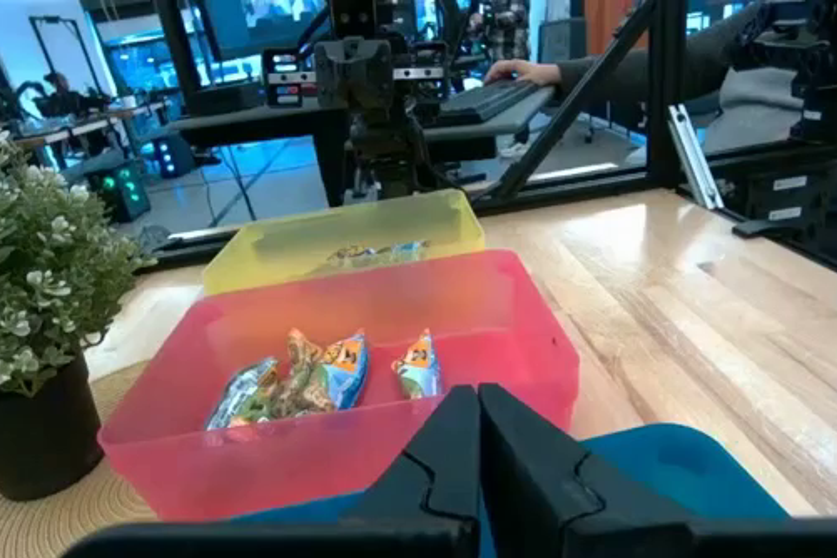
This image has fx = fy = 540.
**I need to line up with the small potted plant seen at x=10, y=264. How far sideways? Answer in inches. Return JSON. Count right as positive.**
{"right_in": -9.1}

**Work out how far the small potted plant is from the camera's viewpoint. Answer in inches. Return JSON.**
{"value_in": 11.4}

